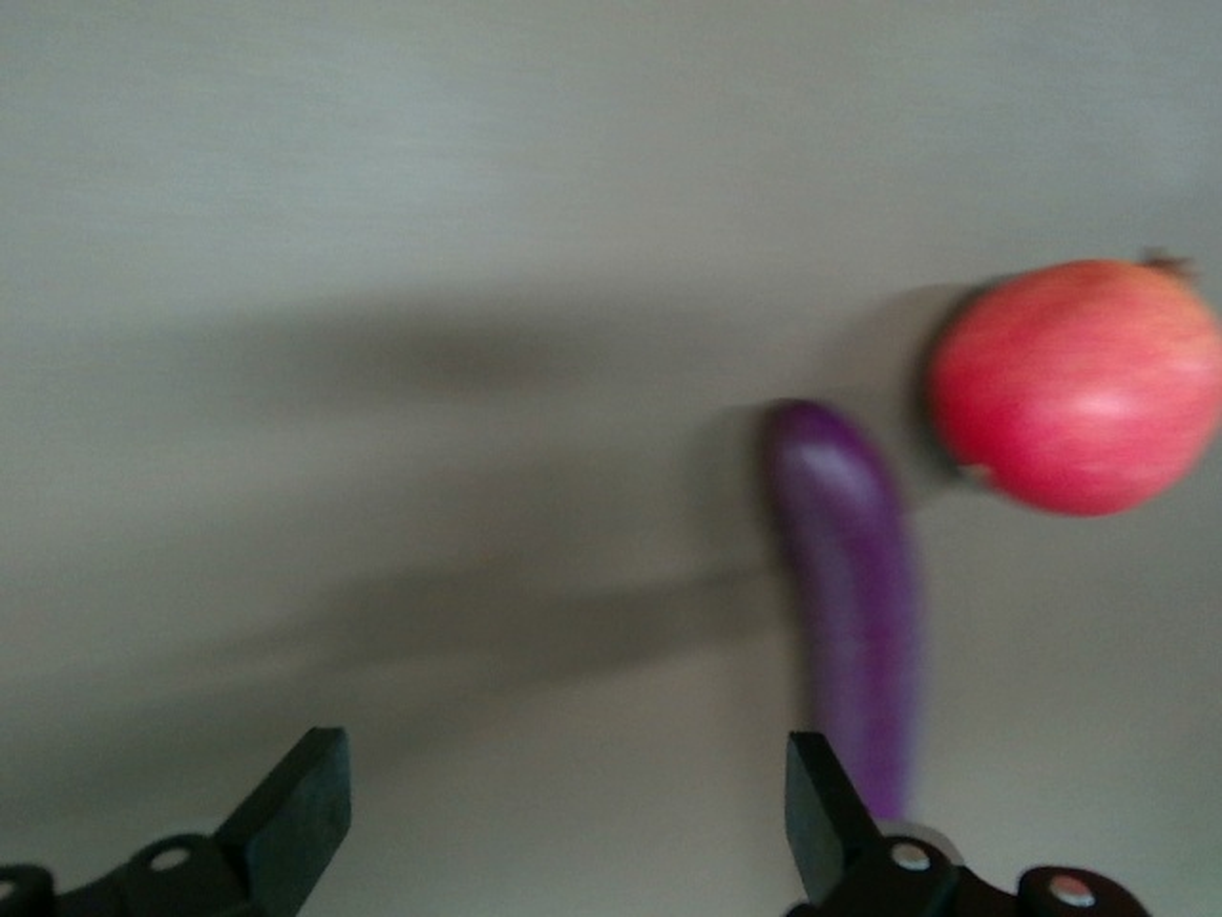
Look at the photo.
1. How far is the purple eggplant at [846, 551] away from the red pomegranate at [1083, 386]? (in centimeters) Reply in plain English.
The real-world distance between the purple eggplant at [846, 551] and the red pomegranate at [1083, 386] is approximately 8.1cm.
